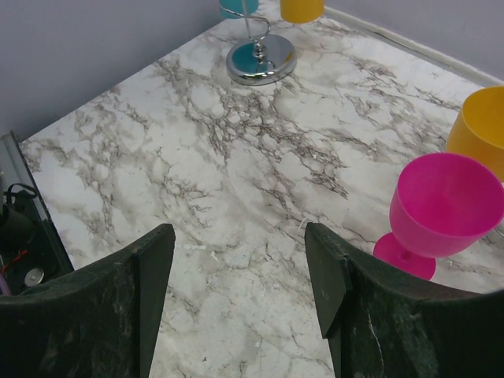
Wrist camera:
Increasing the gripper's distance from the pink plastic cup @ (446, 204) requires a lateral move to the left.
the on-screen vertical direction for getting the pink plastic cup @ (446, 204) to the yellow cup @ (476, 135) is up
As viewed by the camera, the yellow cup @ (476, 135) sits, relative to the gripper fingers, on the right.
